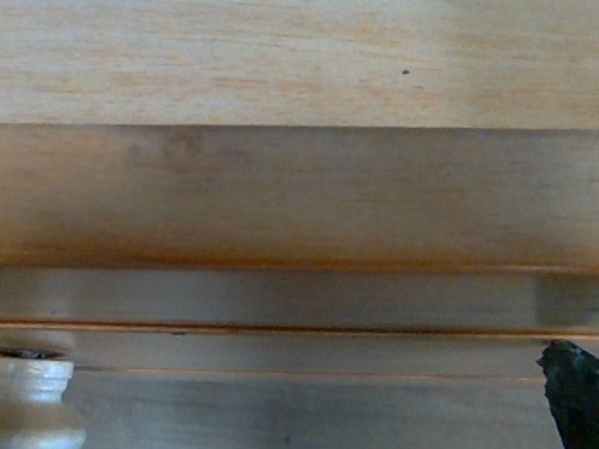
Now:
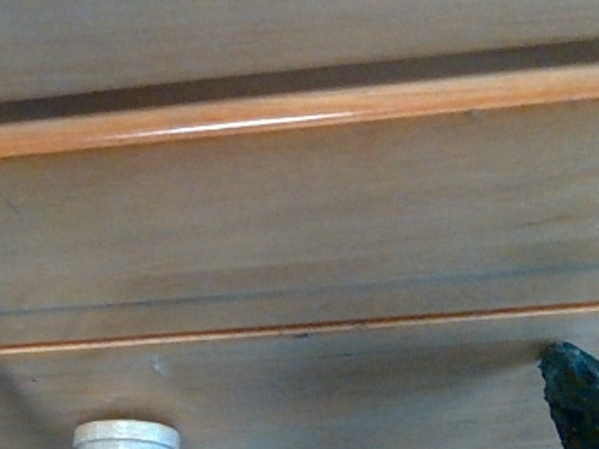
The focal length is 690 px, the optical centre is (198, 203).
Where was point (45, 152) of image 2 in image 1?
out of view
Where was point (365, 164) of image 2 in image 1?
out of view
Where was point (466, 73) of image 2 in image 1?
out of view
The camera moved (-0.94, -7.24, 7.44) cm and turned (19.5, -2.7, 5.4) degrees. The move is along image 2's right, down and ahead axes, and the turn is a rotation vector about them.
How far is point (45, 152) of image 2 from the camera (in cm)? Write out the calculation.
Match in image 1: out of view, so can't triangulate
Depth: about 6.7 cm
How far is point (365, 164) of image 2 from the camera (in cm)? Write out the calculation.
Match in image 1: out of view, so can't triangulate
Depth: about 6.7 cm
